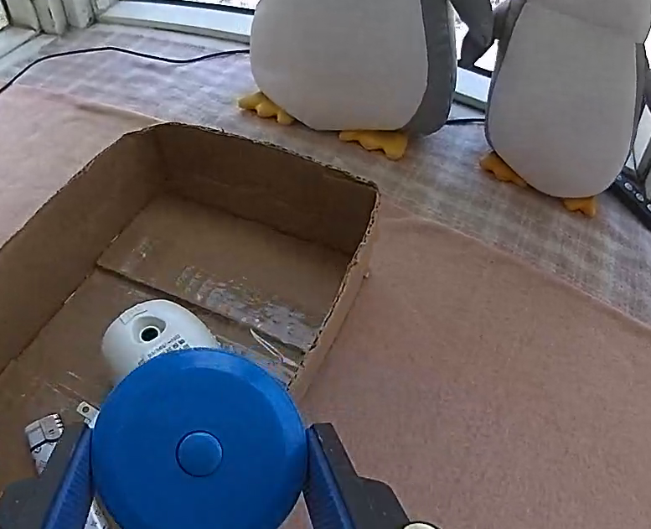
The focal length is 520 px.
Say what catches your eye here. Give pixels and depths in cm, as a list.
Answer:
- tape measure (198, 458): 10.2 cm

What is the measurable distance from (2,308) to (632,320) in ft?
1.316

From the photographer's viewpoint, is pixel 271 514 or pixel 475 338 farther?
pixel 475 338

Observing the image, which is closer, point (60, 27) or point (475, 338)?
point (475, 338)

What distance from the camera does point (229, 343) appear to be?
0.278m

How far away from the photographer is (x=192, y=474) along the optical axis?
0.102 metres

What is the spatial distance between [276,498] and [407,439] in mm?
164

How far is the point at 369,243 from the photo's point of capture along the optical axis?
0.266 m

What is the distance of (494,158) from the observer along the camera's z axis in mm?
407

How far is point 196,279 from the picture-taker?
11.98 inches

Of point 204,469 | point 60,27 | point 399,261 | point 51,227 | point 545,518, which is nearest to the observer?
point 204,469

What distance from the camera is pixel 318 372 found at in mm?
277

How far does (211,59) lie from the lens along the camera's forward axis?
0.518 meters

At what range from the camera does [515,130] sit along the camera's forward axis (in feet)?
1.217

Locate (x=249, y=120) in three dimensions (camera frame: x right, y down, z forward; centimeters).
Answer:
(-6.2, -12.6, 43.7)

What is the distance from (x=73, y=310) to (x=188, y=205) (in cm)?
10.9

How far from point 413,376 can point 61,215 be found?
0.726 ft

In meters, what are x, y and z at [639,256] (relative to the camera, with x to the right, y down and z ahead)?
(0.256, -0.011, 0.361)
